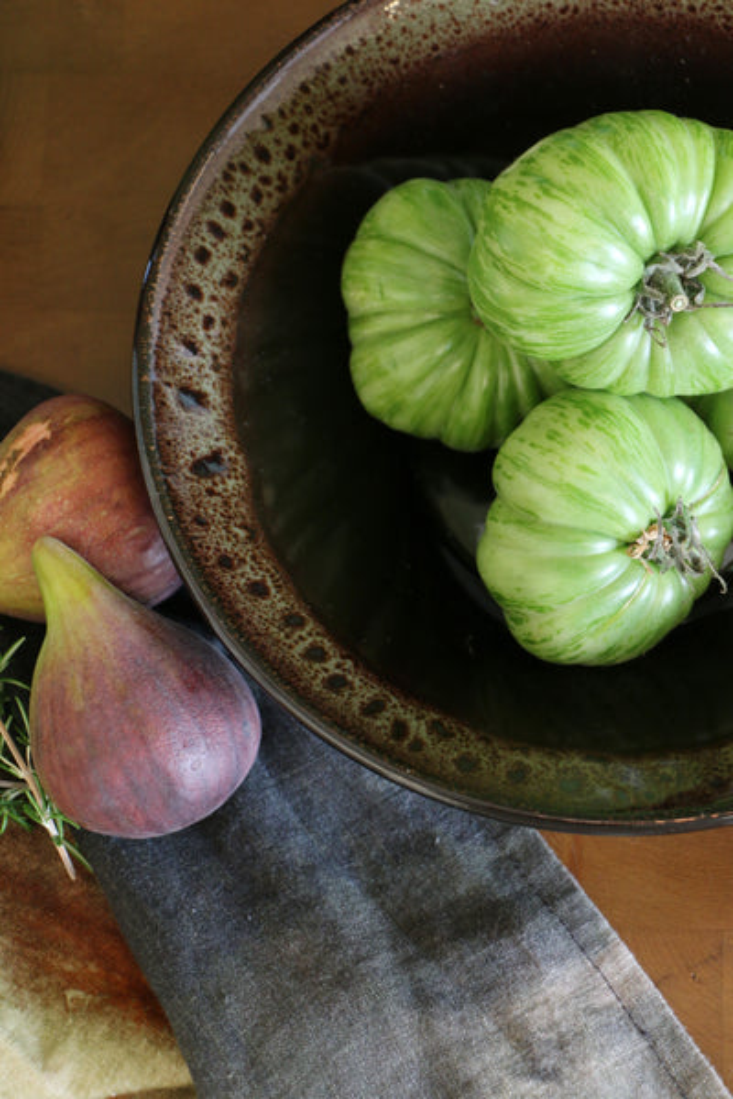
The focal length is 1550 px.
Q1. Longest side of the green tomato at pixel [431, 323] — how long?
(1) 4.4 centimeters
(2) 8.7 centimeters
(3) 6.2 centimeters
A1. 3

Q2. Tell me if the purple fig at pixel [132, 707] is wider than 3.2 centimeters.
(1) No
(2) Yes
A2. 2

Q3. how long is the purple fig at pixel [132, 707]
(1) 4.3 centimeters
(2) 7.1 centimeters
A3. 2

Q4. If you measured straight from the green tomato at pixel [431, 323] to the purple fig at pixel [132, 707] with a ruler, what would you get?
(1) 7.6 centimeters
(2) 10.9 centimeters
A4. 2

